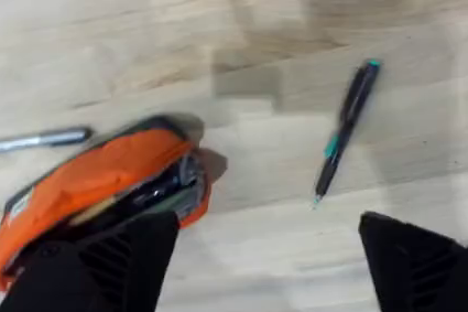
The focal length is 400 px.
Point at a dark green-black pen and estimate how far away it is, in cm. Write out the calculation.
Location: (346, 114)
Edges: (315, 191), (373, 58)
Apparent size = √((373 - 315)² + (191 - 58)²) = 145 px
Real size ≈ 13.0 cm
Depth = focal length × real size / apparent size = 400 × 13.0 / 145 = 35.9 cm
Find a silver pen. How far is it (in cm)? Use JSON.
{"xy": [19, 142], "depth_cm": 38.2}
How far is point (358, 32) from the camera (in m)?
0.32
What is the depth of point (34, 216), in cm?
31.6
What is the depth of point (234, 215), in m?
0.41
